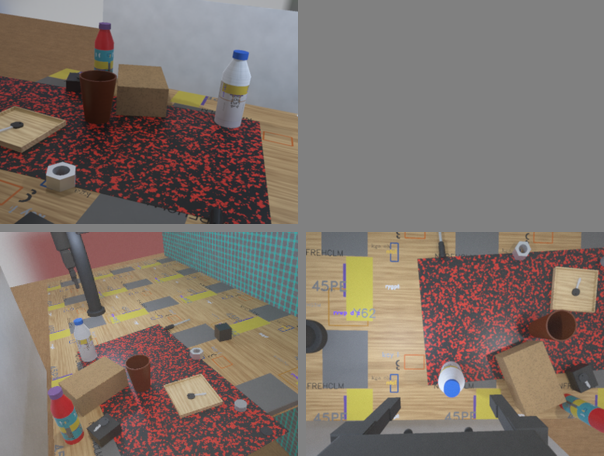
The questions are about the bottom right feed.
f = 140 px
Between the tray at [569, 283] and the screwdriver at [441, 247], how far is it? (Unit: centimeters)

They're about 37.6 centimeters apart.

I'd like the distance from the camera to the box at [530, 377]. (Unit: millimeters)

I'd say 353 millimeters.

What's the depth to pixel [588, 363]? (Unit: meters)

About 0.426 meters from the camera.

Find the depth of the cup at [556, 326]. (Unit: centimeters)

The camera is 37.8 centimeters from the cup at [556, 326].

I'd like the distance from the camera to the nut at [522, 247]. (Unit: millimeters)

About 402 millimeters from the camera.

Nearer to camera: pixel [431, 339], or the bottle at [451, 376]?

That's the bottle at [451, 376].

